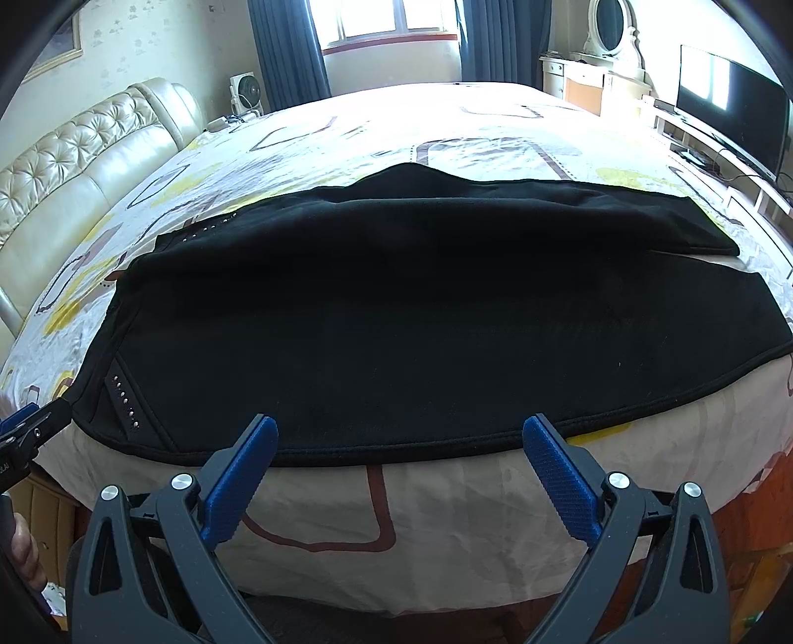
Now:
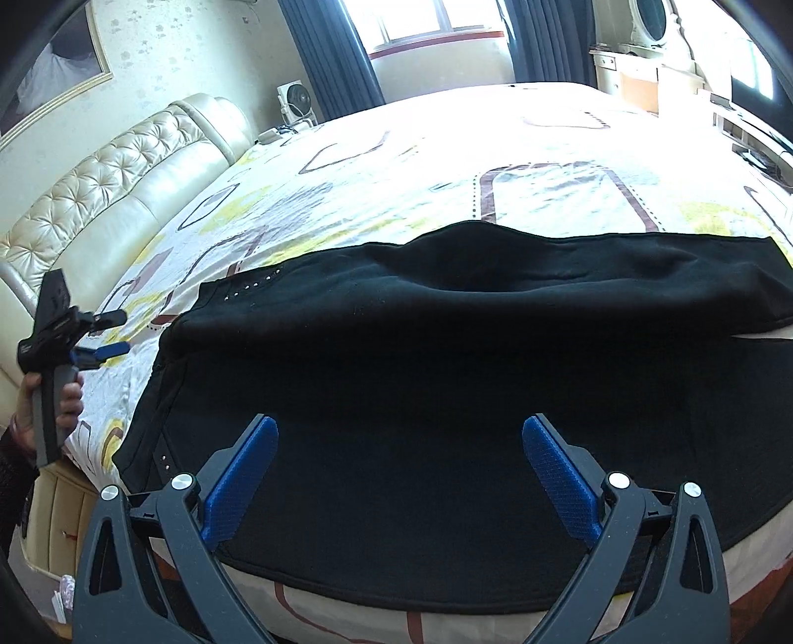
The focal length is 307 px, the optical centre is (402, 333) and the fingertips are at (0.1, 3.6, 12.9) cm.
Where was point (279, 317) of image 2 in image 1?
[239, 234]
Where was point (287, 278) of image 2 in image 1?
[244, 215]
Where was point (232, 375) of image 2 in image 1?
[189, 292]
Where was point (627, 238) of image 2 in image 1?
[543, 182]
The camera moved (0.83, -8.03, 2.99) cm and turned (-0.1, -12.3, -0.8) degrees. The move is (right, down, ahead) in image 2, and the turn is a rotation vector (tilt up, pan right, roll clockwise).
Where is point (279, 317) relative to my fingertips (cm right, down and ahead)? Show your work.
Match in image 1: (239, 234)
Lens distortion: too large to triangulate
Depth by eye ≈ 22.3 cm
Right of the camera ≈ -9.4 cm
Down from the camera ≈ -1.2 cm
Offset = (right, down, depth) - fingertips = (-9.4, -1.2, 22.3) - (0.1, 3.6, 12.9) = (-9.5, -4.8, 9.4) cm
Between the fingers? no
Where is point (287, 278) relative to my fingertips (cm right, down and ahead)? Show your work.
Match in image 1: (244, 215)
Lens distortion: too large to triangulate
Depth by eye ≈ 31.1 cm
Right of the camera ≈ -12.3 cm
Down from the camera ≈ -6.0 cm
Offset = (right, down, depth) - fingertips = (-12.3, -6.0, 31.1) - (0.1, 3.6, 12.9) = (-12.4, -9.6, 18.2) cm
Between the fingers? no
